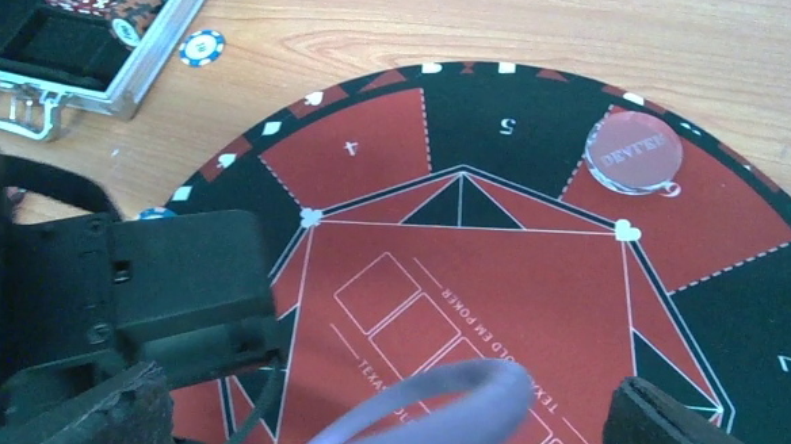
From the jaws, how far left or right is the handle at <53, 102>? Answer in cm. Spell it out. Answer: left by twenty-eight centimetres
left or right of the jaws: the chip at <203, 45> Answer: left
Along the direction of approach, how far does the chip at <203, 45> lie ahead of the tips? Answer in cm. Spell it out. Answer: forty-one centimetres
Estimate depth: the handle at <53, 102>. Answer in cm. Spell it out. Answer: forty-three centimetres
